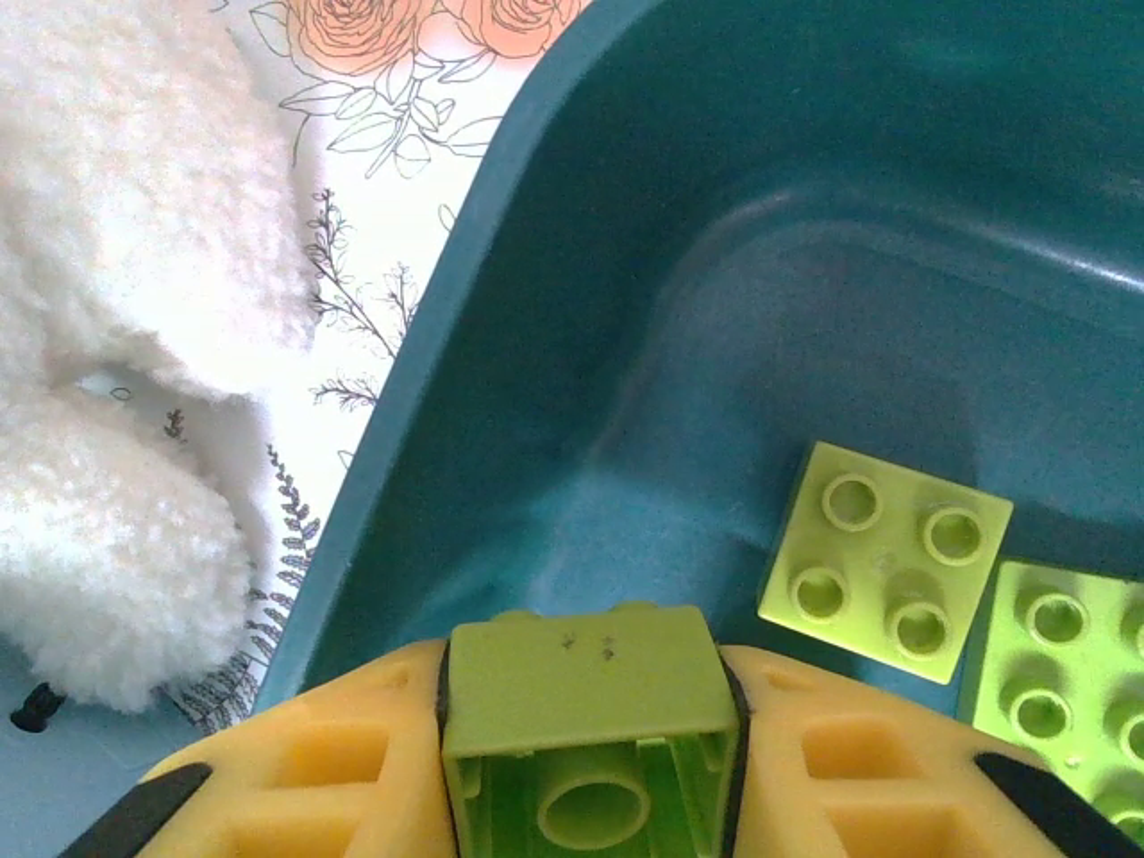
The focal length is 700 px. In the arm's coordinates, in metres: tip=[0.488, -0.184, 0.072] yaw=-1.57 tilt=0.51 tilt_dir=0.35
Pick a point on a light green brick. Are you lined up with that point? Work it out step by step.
Light green brick: pixel (587, 690)
Where the gripper would land: (591, 684)
Offset right in the picture ≈ 0.003 m
Offset up in the picture ≈ 0.006 m
Picture right, in the arm's axes = (cos(yaw), sin(yaw)) = (cos(-1.57), sin(-1.57)) = (0.001, -1.000)
Picture up, in the arm's axes = (-sin(yaw), cos(yaw)) = (1.000, 0.001)
Move = offset right * picture right + offset up * picture up = 0.003 * (0.001, -1.000) + 0.006 * (1.000, 0.001) = (0.006, -0.003) m
Goal = tip + move = (0.488, -0.184) + (0.006, -0.003) = (0.494, -0.187) m
Length of the move = sqrt(0.006^2 + (-0.003)^2) = 0.007 m
Lined up (within 0.02 m)? 0.007 < 0.02, so yes
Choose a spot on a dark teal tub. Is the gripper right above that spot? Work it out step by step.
Dark teal tub: pixel (805, 324)
Where the gripper would land: (591, 684)
Offset right in the picture ≈ 0.035 m
Offset up in the picture ≈ 0.055 m
Picture right, in the arm's axes = (cos(yaw), sin(yaw)) = (cos(-1.57), sin(-1.57)) = (0.001, -1.000)
Picture up, in the arm's axes = (-sin(yaw), cos(yaw)) = (1.000, 0.001)
Move = offset right * picture right + offset up * picture up = 0.035 * (0.001, -1.000) + 0.055 * (1.000, 0.001) = (0.055, -0.035) m
Goal = tip + move = (0.488, -0.184) + (0.055, -0.035) = (0.543, -0.219) m
Length of the move = sqrt(0.055^2 + (-0.035)^2) = 0.065 m
Lined up (within 0.02 m)? 0.065 >= 0.02, so no
